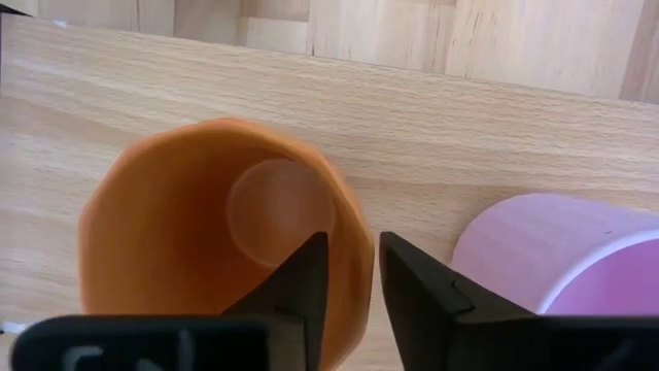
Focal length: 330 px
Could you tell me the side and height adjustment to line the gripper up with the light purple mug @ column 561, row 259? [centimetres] Approximately 6 centimeters to the right and 0 centimeters down.
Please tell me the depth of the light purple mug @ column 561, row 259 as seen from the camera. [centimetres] Around 10 centimeters.
